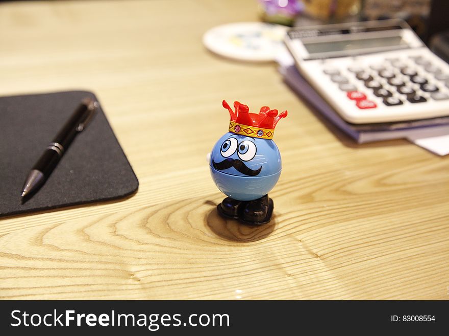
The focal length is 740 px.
The real-world width of the blue plastic toy is close to 0.05 m.
Depth comparison of the black pen and the calculator display screen: the farther is the calculator display screen.
From the black pen near [58, 146] to the blue plastic toy near [247, 164] it is 0.19 m.
In terms of distance to the camera, between the pen clip and the blue plastic toy the larger belongs to the pen clip.
Between the red plastic crown and the white plate, the lens is nearest to the red plastic crown.
